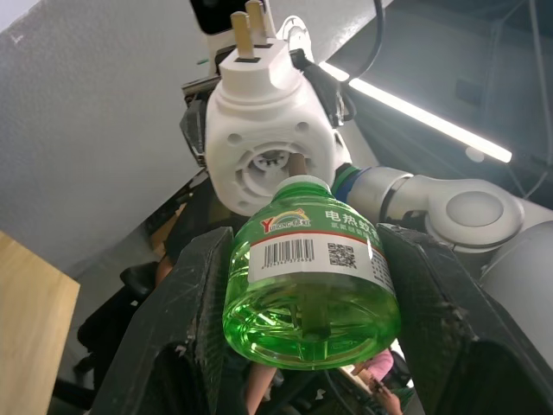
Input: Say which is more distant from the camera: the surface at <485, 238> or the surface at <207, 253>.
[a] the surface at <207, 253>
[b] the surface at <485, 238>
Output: b
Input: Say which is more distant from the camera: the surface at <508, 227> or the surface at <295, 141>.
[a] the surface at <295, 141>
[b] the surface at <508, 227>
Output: b
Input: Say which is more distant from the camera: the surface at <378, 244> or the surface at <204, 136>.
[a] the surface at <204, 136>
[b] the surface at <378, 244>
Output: a
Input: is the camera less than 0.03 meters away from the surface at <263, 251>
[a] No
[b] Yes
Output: a
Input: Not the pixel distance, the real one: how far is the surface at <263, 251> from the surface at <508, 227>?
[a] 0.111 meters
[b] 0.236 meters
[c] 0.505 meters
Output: b
